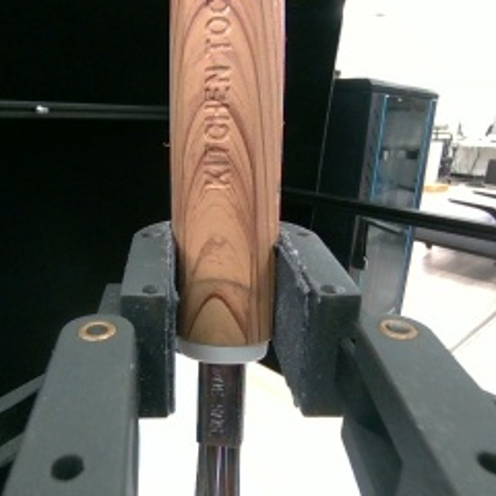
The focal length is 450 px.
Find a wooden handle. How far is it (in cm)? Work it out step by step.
Position in the image: (228, 32)
Edges: (172, 173), (280, 173)
Size in pixels = 280 - 172 = 108 px
Real size ≈ 2.3 cm
Depth = focal length × real size / size in pixels = 450 × 2.3 / 108 = 9.6 cm
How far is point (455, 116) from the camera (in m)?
4.268
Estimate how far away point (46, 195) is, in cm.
121.7
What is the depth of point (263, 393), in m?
0.627
